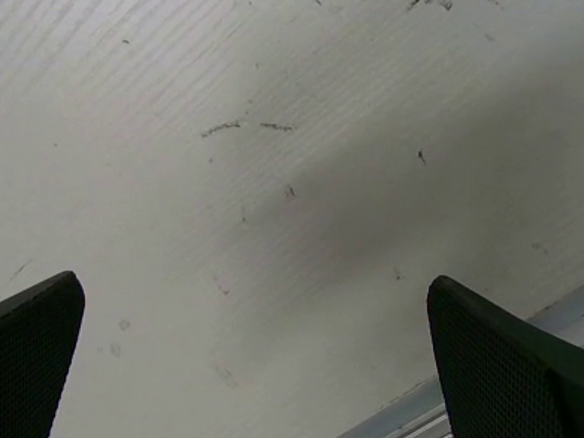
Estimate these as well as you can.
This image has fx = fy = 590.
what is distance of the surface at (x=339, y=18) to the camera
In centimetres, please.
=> 20.2 centimetres
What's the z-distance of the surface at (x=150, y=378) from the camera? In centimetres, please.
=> 26.8 centimetres
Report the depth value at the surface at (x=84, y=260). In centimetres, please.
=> 24.8 centimetres
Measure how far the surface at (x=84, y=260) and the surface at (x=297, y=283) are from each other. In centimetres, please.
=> 9.2 centimetres
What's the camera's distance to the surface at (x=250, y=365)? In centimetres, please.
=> 26.1 centimetres
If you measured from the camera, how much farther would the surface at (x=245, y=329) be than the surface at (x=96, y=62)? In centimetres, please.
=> 3.8 centimetres
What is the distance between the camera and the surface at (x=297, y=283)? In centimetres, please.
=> 24.3 centimetres
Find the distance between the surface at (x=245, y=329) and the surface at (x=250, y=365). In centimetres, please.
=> 1.9 centimetres
